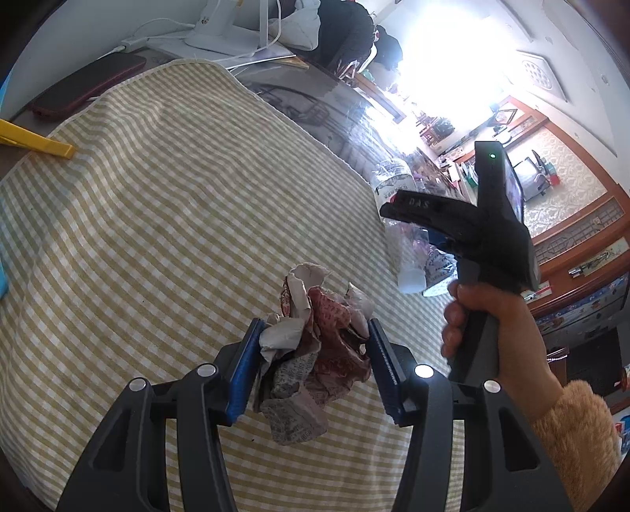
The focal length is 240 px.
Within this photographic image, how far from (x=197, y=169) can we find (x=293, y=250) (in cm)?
10.6

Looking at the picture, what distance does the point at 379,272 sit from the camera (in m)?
0.25

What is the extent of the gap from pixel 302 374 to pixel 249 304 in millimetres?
84

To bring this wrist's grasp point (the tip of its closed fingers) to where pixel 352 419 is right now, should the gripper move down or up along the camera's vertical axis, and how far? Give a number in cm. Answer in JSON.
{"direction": "down", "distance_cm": 8.7}

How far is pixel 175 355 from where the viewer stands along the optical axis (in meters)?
0.12

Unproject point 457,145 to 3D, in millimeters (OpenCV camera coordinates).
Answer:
(2825, -2382, 3819)

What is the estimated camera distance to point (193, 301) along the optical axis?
13.8 cm

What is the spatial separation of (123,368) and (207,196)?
0.447 feet

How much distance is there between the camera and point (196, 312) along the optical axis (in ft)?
0.45

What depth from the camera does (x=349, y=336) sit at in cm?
9.8

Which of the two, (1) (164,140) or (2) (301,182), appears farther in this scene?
(2) (301,182)

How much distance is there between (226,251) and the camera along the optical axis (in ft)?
0.54

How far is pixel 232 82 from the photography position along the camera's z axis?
0.785ft

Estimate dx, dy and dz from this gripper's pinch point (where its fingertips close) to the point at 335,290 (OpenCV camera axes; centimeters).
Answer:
(1.7, -1.3, 7.7)

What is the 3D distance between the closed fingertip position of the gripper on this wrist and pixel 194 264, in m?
0.09

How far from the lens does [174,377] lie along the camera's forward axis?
0.365 feet

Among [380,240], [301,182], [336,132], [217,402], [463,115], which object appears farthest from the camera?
[463,115]

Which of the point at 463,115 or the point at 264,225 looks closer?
the point at 264,225

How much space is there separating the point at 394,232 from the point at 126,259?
0.26 m

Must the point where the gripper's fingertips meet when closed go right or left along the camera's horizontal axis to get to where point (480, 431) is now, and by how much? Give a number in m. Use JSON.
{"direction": "right", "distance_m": 0.048}

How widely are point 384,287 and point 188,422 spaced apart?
22.7 cm

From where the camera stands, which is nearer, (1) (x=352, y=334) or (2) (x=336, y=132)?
(1) (x=352, y=334)

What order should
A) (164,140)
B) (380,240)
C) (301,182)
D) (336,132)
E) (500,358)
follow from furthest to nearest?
(336,132) > (380,240) > (301,182) > (164,140) > (500,358)

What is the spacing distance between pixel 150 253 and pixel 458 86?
17.477 feet

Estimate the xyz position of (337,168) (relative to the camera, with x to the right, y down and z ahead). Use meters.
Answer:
(0.028, -0.122, 0.290)

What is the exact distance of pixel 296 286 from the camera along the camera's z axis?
0.11 m

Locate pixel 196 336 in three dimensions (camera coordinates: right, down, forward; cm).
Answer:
(-7.2, 4.3, 13.1)
